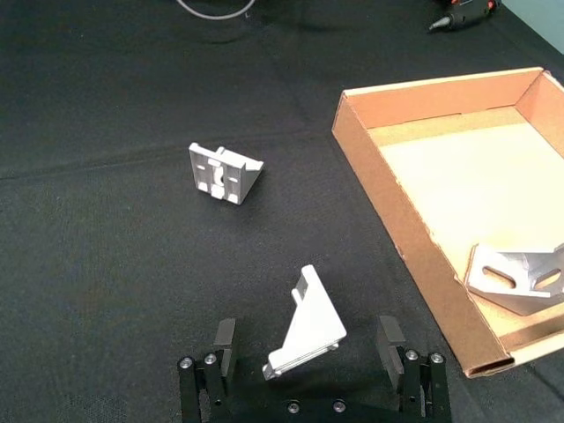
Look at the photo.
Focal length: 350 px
> camera to point (239, 263) distance pls
Options: 32 in | 4 in | 16 in | 8 in
8 in
> Can you tell if point (65, 304) is more than 13 in away from the camera?
Options: Yes | No
No
> Are the camera and point (520, 293) separated by more than 10 in?
Options: Yes | No
No
